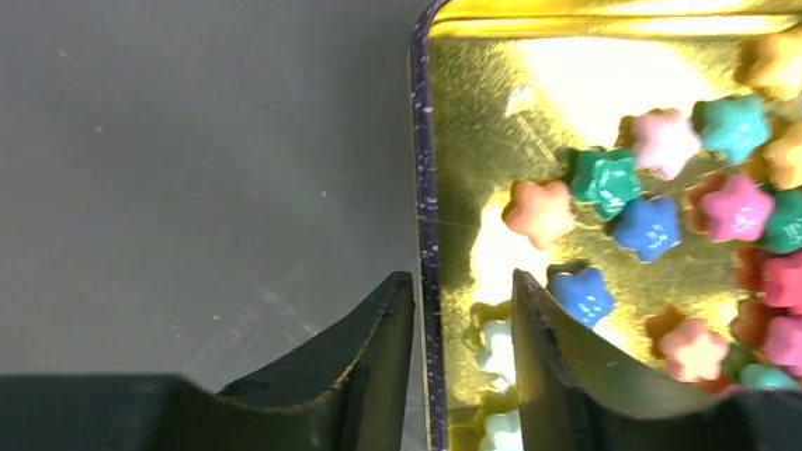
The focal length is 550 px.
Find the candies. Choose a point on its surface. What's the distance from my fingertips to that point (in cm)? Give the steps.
Where the fingertips would meet: at (460, 285), depth ~ 14.9 cm
Candies: at (738, 207), depth ~ 18.7 cm
Ahead = object depth - fingertip depth = 18.7 - 14.9 = 3.8 cm
Right of the fingertips ~ 9.6 cm
Down from the fingertips ~ -2.2 cm
Straight-line distance = sqrt(ahead**2 + right**2 + down**2) = sqrt(3.8**2 + 9.6**2 + (-2.2)**2) = 10.6 cm
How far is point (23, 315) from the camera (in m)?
0.183
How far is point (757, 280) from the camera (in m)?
0.204
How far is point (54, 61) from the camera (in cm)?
16.9
